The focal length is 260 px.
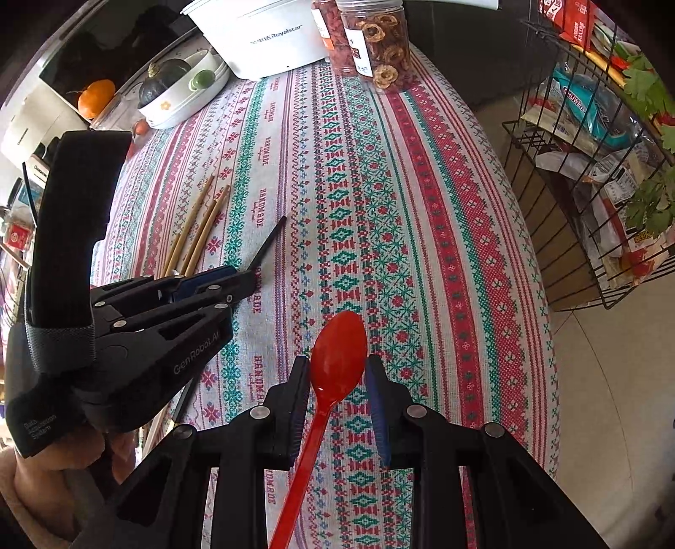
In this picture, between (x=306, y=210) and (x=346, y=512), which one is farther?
(x=306, y=210)

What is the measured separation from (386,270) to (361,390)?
0.076 meters

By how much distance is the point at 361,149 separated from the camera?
193mm

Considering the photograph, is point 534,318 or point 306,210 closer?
point 534,318

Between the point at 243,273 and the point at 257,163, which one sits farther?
the point at 257,163

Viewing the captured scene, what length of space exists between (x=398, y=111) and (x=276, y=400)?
251 millimetres

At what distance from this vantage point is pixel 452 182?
0.535 ft

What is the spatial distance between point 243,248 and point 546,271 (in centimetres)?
44.3

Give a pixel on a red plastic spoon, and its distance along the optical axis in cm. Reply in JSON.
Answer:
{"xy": [337, 350], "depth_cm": 12.1}

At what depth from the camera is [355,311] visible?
16.3 cm

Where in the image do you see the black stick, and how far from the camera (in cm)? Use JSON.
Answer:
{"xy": [269, 240], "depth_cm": 19.0}

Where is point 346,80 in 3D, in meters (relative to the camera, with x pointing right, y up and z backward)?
(0.009, 0.251, -0.224)

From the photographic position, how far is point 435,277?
0.152m

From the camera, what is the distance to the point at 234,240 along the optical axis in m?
0.201

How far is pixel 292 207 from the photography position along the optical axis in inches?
7.65

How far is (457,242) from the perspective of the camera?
152 mm

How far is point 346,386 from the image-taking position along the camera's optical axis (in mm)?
119

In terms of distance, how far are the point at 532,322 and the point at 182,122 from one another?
50.9cm

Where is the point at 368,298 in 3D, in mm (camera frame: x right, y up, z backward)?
(18, -1, -162)

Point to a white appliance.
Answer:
(261, 38)
